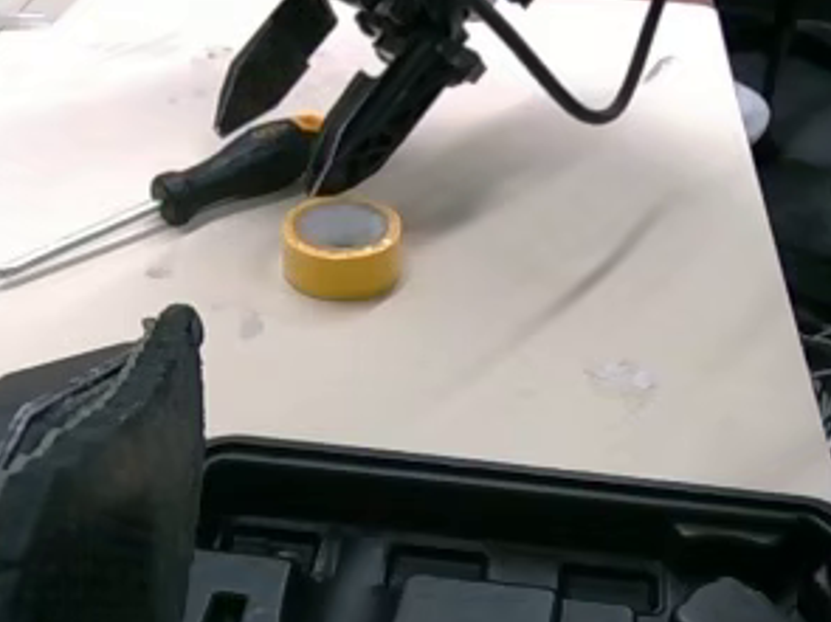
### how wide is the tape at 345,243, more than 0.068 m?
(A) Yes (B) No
(B) No

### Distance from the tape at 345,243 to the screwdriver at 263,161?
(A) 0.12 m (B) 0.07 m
(B) 0.07 m

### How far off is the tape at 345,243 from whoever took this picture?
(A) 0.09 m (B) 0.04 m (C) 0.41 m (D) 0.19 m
(C) 0.41 m

